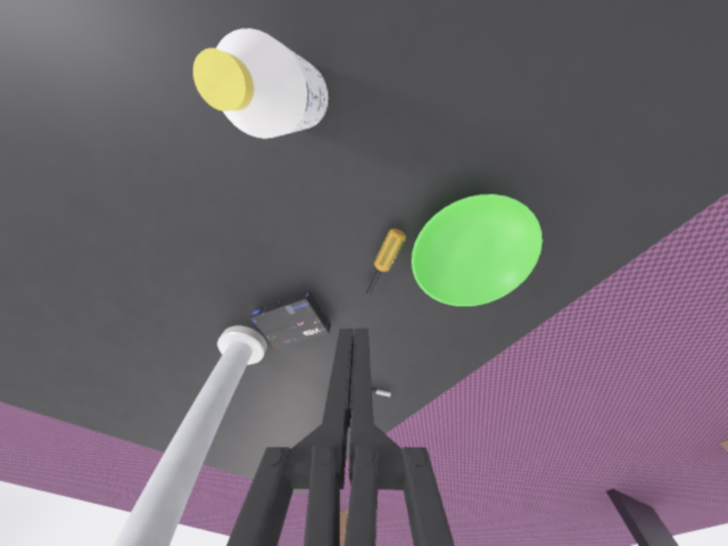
whether the battery near (381,391) is farther from the viewer than the box near (291,320)
Return JSON.
=> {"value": true}
Work out how far point (485,176) is from the camera's viewpoint. (Unit: metres) Return JSON.
=> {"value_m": 0.355}
Judge whether the bowl near (477,250) lies more than 0.2 m away from the camera. Return JSON.
=> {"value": true}
